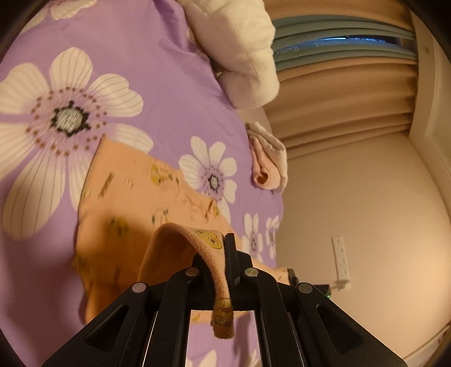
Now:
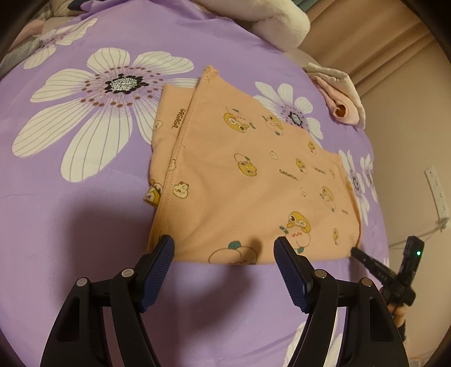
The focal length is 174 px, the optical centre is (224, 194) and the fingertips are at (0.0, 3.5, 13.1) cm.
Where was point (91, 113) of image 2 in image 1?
[31, 155]
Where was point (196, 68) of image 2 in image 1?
[142, 113]
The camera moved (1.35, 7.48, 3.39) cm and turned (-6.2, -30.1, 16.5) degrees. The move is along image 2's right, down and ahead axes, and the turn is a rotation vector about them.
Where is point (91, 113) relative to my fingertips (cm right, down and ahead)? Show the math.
In image 1: (31, 155)
Lens distortion: too large to triangulate
Estimated depth: about 12.0 cm
Right of the camera: about -13.1 cm
Down from the camera: about -7.9 cm
Offset = (right, down, depth) - fingertips = (-13.1, -7.9, 12.0) - (0.0, 3.5, 13.1) = (-13.1, -11.4, -1.1) cm
Between the fingers? no
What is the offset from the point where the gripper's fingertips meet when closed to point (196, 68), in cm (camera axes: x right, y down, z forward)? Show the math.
In image 1: (142, 113)
Lens distortion: too large to triangulate
Estimated depth: about 23.2 cm
Right of the camera: about -4.8 cm
Down from the camera: about -20.8 cm
Offset = (right, down, depth) - fingertips = (-4.8, -20.8, 23.2) - (0.0, 3.5, 13.1) = (-4.8, -24.3, 10.1) cm
Between the fingers? no
